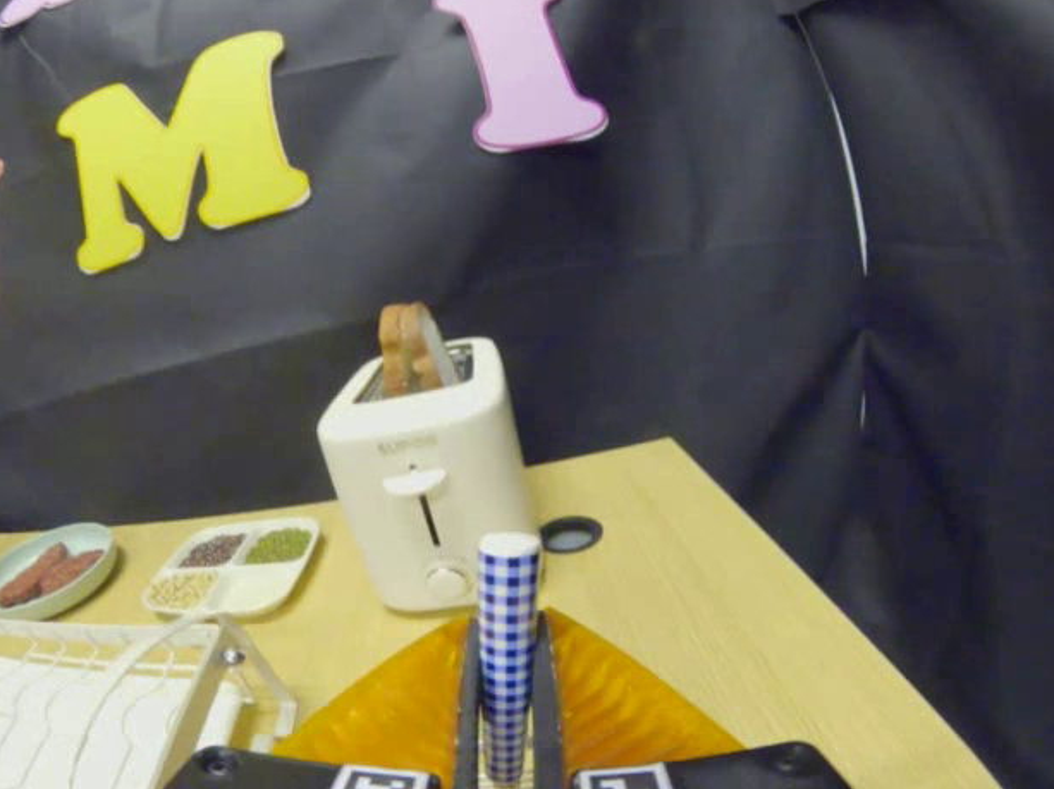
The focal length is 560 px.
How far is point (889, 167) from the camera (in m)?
0.51
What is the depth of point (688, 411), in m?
0.70
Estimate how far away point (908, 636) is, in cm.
59.0
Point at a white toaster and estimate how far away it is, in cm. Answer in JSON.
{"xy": [420, 447], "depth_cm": 31.4}
